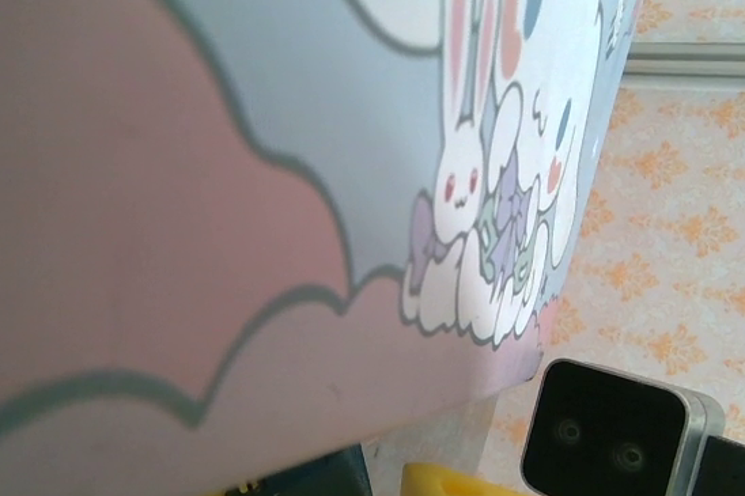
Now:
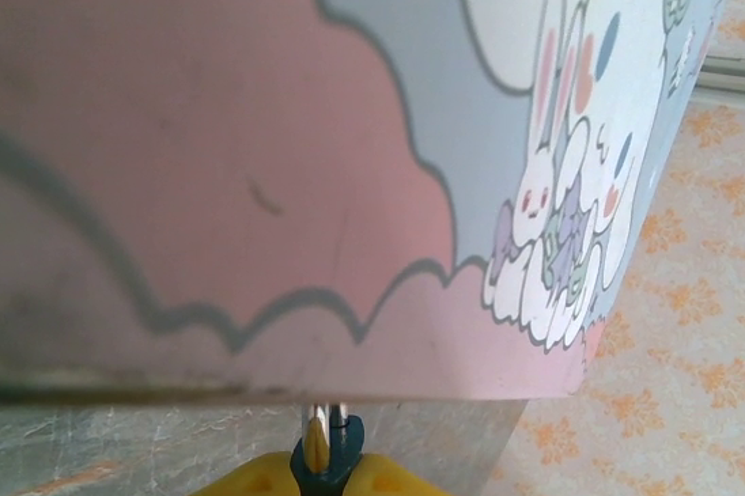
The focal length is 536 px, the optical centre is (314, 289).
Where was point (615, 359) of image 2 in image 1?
[569, 344]
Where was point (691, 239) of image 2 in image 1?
[618, 217]
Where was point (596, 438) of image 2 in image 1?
hidden
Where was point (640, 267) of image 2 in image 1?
[577, 250]
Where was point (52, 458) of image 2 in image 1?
out of view
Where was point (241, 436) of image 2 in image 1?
out of view
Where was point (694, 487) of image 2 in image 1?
hidden
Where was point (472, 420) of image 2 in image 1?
[448, 438]
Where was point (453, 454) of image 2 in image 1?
hidden
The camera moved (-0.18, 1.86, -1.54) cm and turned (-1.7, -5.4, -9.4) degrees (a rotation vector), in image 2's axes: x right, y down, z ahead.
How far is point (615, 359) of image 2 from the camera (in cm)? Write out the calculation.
Same point in image 1: (569, 344)
Lens distortion: small
With the camera's turn undone = (569, 344) rotated by (1.7, 5.4, 9.4) degrees = (621, 377)
Shift in y = 377 - 359 = 18 px
Pixels from centre = 377 - 289 = 88 px
Depth = (focal length · move down - pixels from centre · move ahead) / shift = (536 · 1.86 - 88 · (-1.54)) / 18 = (996.96 - (-135.52)) / 18 = 1132.48 / 18 = 62.9 cm
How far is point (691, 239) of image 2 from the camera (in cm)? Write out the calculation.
Same point in image 1: (618, 217)
Lens distortion: small
With the camera's turn undone = (618, 217) rotated by (1.7, 5.4, 9.4) degrees = (699, 254)
Shift in y = 254 - 239 = 15 px
Pixels from centre = 254 - 289 = -35 px
Depth = (focal length · move down - pixels from centre · move ahead) / shift = (536 · 1.86 - (-35) · (-1.54)) / 15 = (996.96 - 53.9) / 15 = 943.06 / 15 = 62.9 cm
